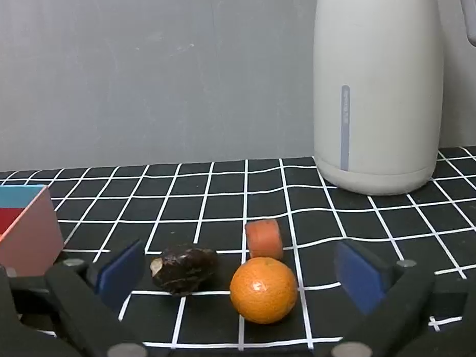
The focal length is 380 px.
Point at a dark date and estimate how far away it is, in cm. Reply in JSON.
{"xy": [184, 266], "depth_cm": 22.1}
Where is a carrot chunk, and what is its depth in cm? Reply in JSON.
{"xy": [264, 239], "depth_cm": 24.7}
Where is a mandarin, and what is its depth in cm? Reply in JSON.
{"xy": [264, 290], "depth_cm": 19.6}
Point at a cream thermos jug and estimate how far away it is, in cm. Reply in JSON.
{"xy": [378, 63], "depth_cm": 29.1}
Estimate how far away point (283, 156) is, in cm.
46.4
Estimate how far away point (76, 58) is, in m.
0.441
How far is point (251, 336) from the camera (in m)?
0.199
